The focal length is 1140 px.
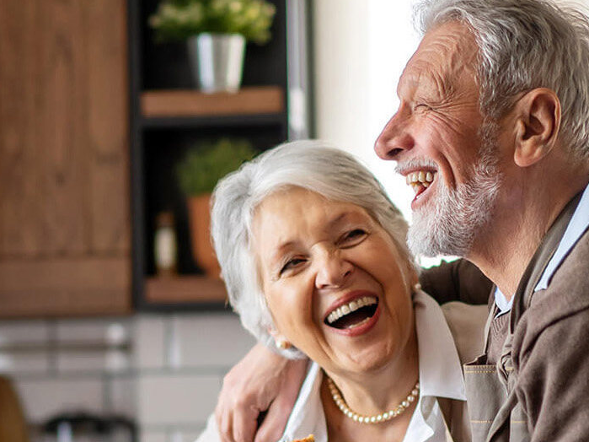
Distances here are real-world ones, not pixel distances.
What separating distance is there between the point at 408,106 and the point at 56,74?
1.85 m

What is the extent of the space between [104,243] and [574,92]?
1.91 metres

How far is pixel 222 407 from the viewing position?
1.89 meters

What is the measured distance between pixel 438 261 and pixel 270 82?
100 centimetres

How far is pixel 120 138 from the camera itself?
3.12 metres

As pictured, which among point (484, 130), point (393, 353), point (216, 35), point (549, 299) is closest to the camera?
point (549, 299)

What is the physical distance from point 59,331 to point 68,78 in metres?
0.74

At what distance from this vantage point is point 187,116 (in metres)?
3.06

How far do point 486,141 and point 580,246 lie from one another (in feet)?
0.89

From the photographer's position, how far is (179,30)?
3026 mm

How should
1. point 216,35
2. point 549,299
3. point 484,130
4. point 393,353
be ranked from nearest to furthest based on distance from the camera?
1. point 549,299
2. point 484,130
3. point 393,353
4. point 216,35

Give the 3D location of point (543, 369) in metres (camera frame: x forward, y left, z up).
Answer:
(1.08, -0.24, -0.14)

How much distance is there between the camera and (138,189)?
308 cm

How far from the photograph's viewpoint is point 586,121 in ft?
4.66

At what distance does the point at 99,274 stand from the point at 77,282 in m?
0.06

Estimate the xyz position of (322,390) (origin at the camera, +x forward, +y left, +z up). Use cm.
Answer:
(191, -5, -28)

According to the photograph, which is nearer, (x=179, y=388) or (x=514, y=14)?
(x=514, y=14)

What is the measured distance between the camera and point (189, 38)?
9.96ft

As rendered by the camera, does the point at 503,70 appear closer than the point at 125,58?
Yes

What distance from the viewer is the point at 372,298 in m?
1.76

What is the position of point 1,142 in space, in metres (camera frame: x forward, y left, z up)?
(3.16, 0.81, 0.21)

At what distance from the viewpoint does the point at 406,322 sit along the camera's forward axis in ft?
5.82

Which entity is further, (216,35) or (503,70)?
(216,35)
